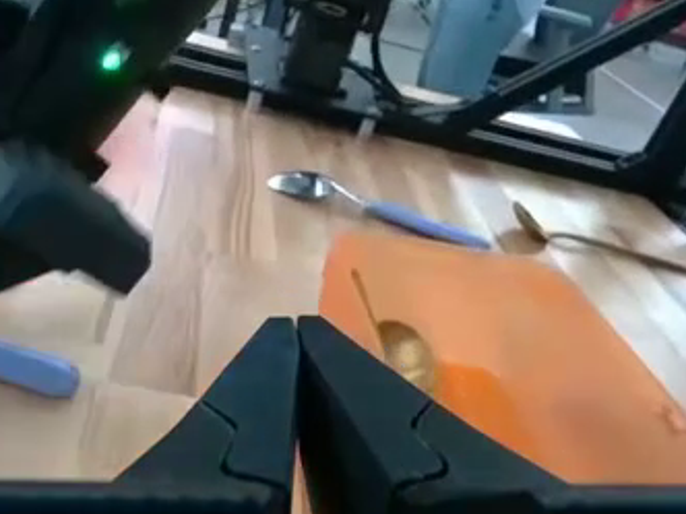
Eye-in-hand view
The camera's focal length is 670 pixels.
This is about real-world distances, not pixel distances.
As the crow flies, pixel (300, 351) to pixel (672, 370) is 41 cm.
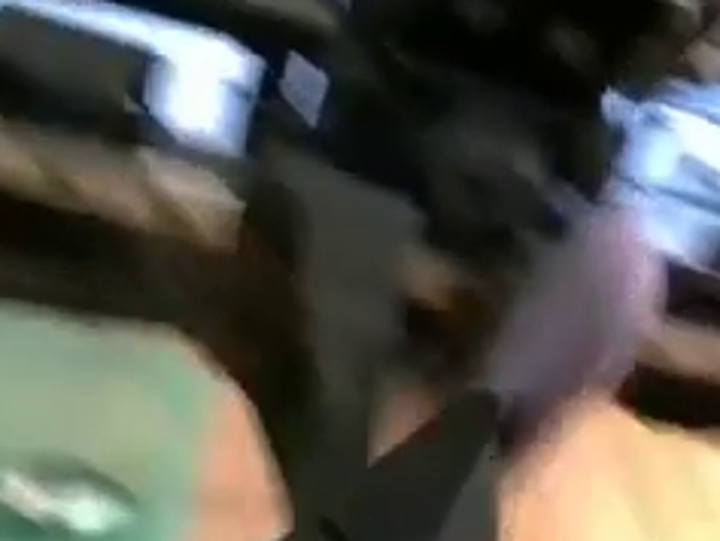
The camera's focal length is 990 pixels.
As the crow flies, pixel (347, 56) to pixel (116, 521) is 27 cm.
